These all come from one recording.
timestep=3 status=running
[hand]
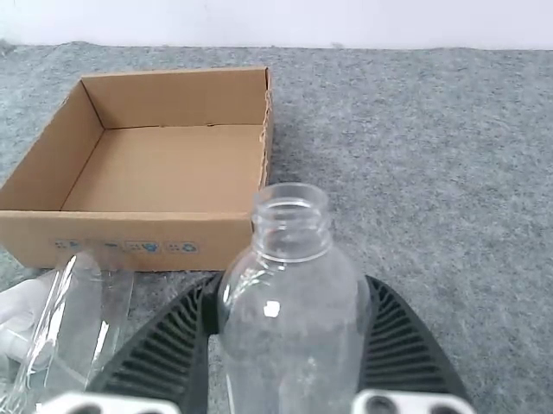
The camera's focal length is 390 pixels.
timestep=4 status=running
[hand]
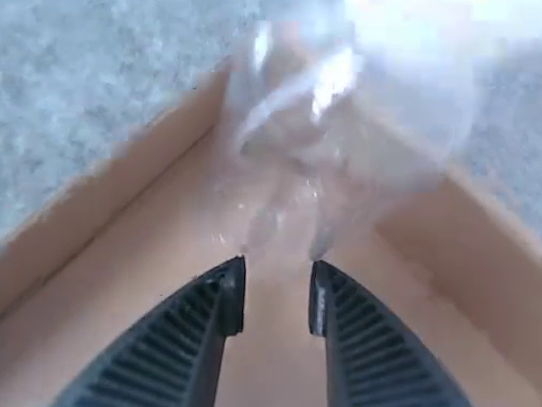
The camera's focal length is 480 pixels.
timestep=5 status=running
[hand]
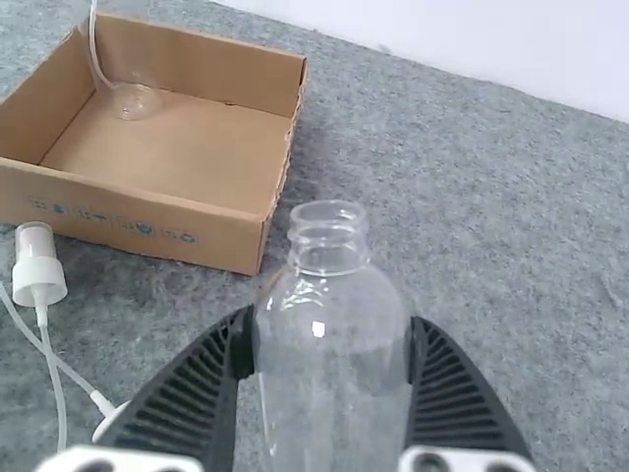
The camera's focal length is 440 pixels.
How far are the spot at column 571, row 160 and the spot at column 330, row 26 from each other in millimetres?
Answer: 304 millimeters
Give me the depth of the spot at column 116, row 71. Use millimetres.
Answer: 422 millimeters
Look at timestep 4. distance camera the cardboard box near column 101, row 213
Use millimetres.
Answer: 175 millimeters
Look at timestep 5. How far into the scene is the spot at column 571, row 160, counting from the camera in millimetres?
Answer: 456 millimeters
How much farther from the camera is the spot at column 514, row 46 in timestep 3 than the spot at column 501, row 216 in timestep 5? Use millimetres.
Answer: 77 millimeters
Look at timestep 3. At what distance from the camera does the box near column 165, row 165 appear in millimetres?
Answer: 356 millimeters
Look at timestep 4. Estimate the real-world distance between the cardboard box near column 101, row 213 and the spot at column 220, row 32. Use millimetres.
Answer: 111 millimeters
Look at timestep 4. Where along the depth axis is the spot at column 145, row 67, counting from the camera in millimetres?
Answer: 220 millimeters
